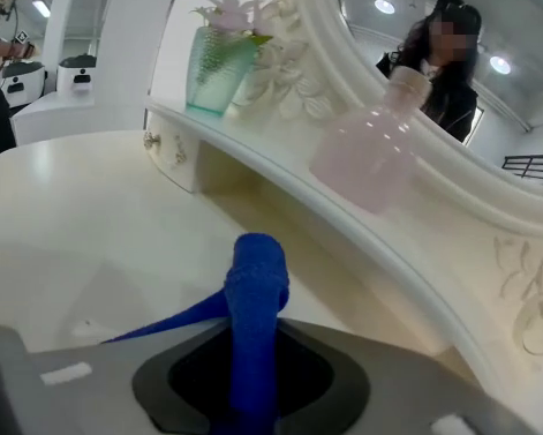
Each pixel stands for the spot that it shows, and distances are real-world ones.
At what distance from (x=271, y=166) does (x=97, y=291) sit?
0.154 metres

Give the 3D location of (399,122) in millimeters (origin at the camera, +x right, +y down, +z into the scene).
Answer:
(91, -68, 104)

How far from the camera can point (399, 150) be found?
10.2 cm

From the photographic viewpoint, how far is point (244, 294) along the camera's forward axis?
85 millimetres

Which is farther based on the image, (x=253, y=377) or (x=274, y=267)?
(x=274, y=267)

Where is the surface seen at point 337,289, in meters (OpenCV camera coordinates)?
(0.073, 0.077, 0.177)

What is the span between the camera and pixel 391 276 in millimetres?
88

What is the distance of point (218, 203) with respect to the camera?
0.214 meters

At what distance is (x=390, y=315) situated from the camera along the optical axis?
171 millimetres

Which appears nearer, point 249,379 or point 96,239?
point 249,379

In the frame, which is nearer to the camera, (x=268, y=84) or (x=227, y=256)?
(x=227, y=256)

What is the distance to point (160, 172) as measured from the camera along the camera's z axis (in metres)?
0.220

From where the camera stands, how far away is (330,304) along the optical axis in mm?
158

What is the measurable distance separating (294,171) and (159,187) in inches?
6.73

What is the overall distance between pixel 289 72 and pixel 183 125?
159mm

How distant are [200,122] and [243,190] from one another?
0.403 ft

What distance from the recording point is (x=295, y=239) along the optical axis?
0.216 metres

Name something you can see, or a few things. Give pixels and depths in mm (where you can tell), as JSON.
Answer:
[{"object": "pink bottle", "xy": [375, 151], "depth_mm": 110}, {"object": "white tabletop", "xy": [58, 230]}, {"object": "blue cloth", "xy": [257, 279], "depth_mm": 91}]
